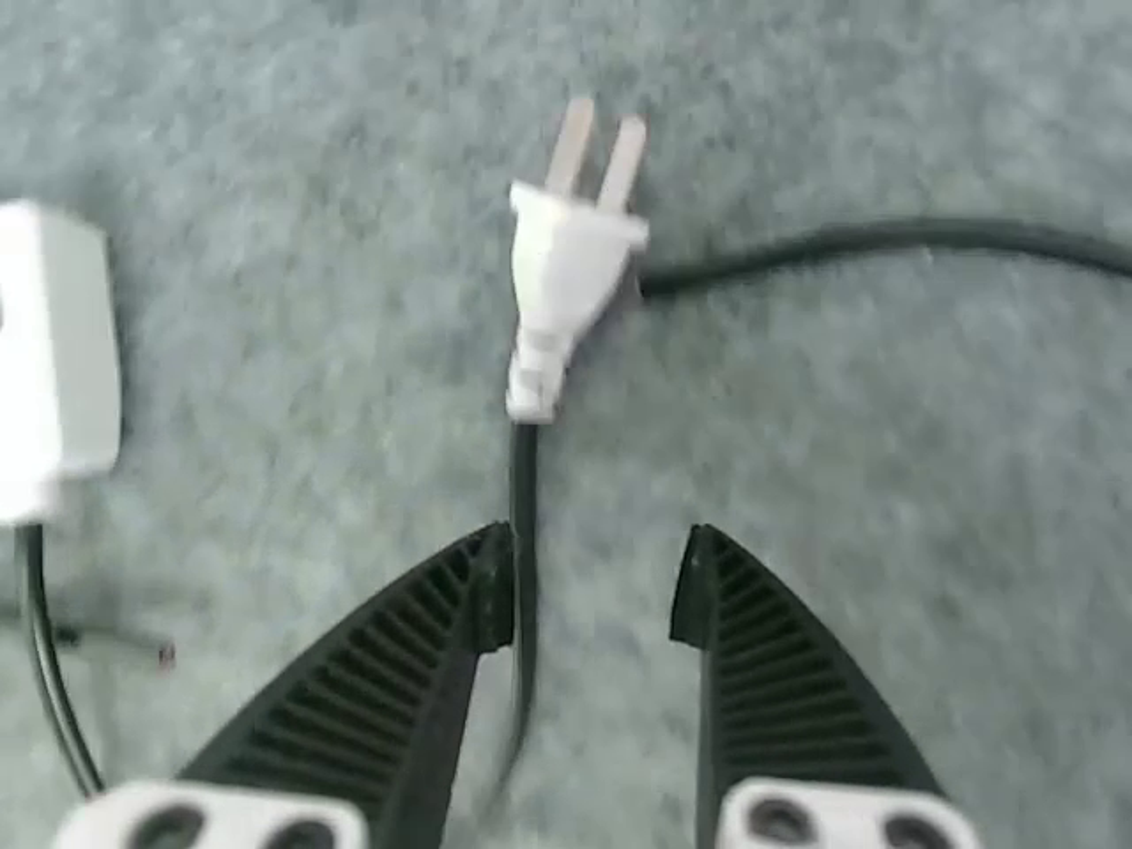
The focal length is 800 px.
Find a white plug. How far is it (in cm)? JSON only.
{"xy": [575, 243], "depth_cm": 14.5}
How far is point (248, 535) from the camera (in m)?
0.161
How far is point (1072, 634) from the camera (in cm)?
13.7
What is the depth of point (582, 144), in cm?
15.0
